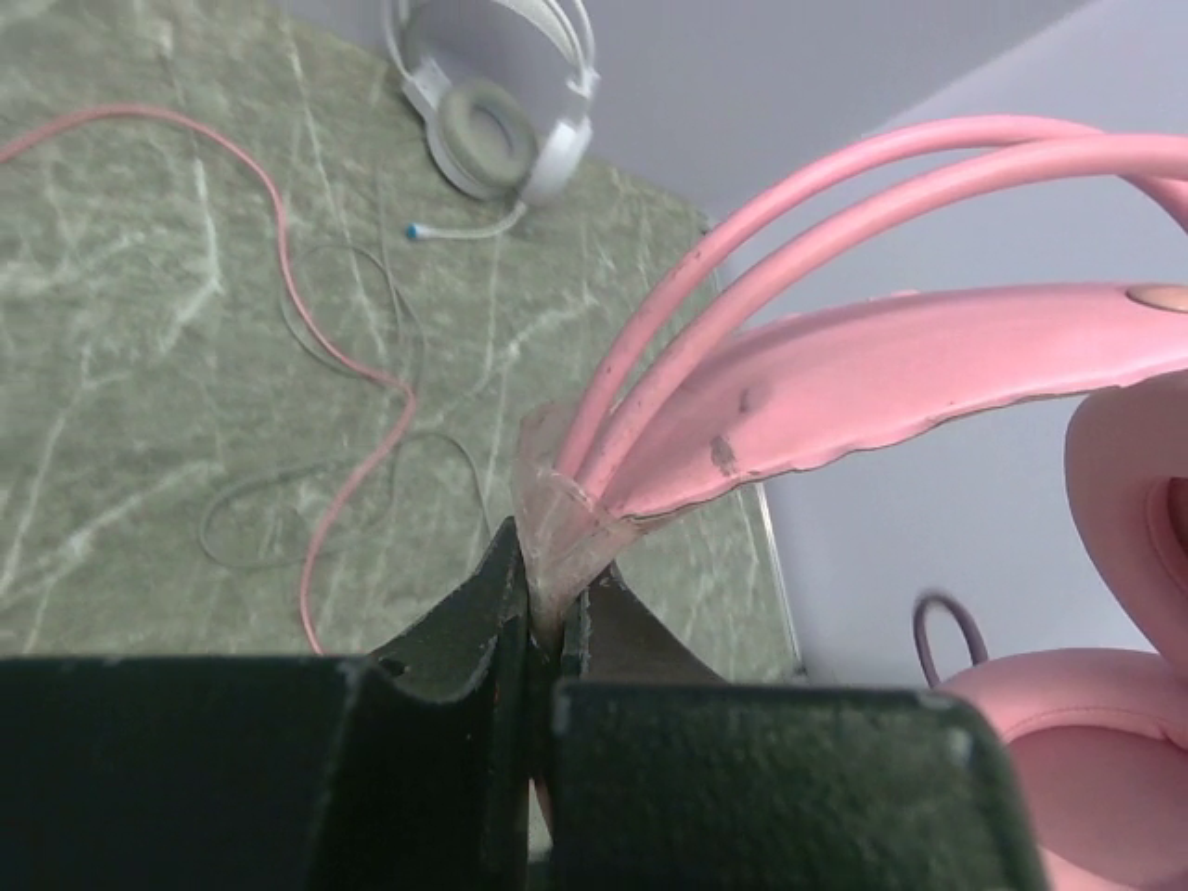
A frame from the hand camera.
is the white headset down or up from the pink headphones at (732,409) in the frame
a: down
b: up
Answer: b
With respect to the image's vertical axis, is the pink headphones displaced down or up from the earcup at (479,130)?
a: up
b: down
Answer: b
To place the earcup at the pink headphones, which direction across the image would it travel, left or right?
a: left
b: right
Answer: b
compared to the earcup, is the pink headphones closer to or farther from the camera?
a: farther
b: closer
Answer: b
Suppose the fingers open to 20 centimeters. Is the earcup narrow enough to slip between them?
a: Yes
b: No
Answer: a
which way does the pink headphones need to move to get to the white headset? left or right?
a: left
b: right
Answer: a
To get to the white headset, which way along the depth axis does the pink headphones move, closer to the camera or farther from it?
a: closer
b: farther
Answer: b
